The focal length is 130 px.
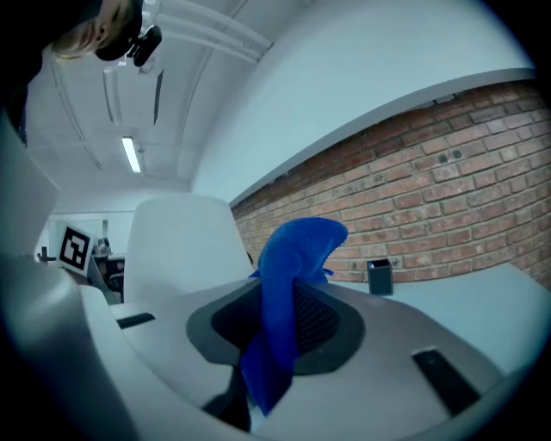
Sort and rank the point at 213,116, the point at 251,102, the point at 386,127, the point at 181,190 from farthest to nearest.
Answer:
the point at 181,190, the point at 213,116, the point at 251,102, the point at 386,127

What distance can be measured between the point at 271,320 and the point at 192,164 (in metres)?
3.881

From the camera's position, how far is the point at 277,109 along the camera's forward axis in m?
0.703

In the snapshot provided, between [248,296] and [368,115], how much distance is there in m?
0.652

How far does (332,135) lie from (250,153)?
654mm

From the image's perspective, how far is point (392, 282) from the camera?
1.150 feet

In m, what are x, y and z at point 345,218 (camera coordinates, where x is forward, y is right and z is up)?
(0.590, 0.328, -0.009)

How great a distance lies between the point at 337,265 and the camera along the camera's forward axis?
62.1 cm

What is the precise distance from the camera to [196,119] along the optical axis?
1742 millimetres

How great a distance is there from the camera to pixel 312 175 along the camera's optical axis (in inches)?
28.37

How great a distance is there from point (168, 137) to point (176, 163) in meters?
0.920

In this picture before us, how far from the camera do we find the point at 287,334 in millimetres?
83

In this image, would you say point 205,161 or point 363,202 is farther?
point 205,161

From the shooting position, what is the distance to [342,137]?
0.512 meters

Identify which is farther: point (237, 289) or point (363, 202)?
point (363, 202)

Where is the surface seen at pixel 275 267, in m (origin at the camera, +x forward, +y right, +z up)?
(0.096, -0.002, -0.039)

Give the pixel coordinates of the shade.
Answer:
[181,241]

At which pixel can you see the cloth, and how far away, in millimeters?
(288,283), 96 millimeters

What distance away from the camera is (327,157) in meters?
0.640
